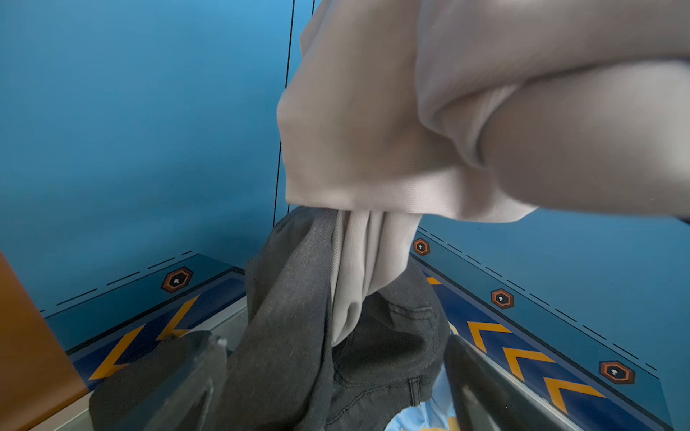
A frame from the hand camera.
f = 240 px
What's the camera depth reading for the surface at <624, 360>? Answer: approximately 43.1 centimetres
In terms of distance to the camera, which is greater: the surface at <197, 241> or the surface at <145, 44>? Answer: the surface at <197, 241>
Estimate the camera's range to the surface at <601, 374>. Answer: approximately 45.6 centimetres
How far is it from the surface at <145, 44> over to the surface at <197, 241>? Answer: approximately 25.2 centimetres
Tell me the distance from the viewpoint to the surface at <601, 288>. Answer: approximately 42.5 centimetres
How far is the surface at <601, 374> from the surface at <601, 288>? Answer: approximately 16.7 centimetres
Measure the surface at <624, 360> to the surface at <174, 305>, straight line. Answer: approximately 79.5 centimetres
